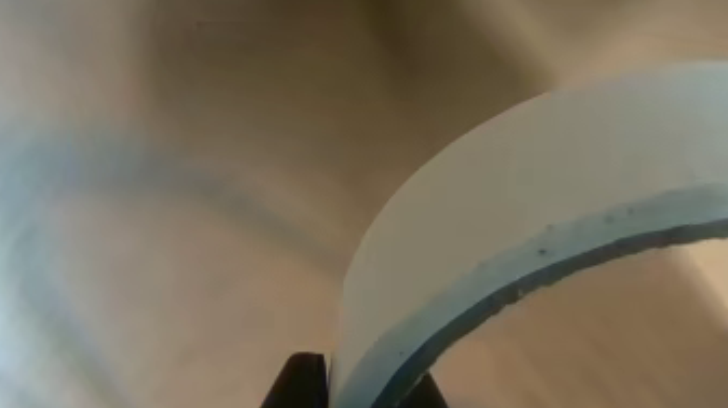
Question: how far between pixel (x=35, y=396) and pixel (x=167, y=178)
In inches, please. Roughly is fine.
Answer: My estimate is 3 inches.

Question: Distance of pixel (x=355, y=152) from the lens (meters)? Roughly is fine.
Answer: Pixel (x=355, y=152) sits about 0.20 meters away.

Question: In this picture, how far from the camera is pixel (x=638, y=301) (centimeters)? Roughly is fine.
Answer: It's about 26 centimeters away.

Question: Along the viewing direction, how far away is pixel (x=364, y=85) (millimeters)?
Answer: That's 194 millimeters.

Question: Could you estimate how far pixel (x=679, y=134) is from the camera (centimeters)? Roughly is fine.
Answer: The camera is 7 centimeters from pixel (x=679, y=134).

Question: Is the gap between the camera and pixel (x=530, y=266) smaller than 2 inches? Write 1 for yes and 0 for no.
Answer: 0

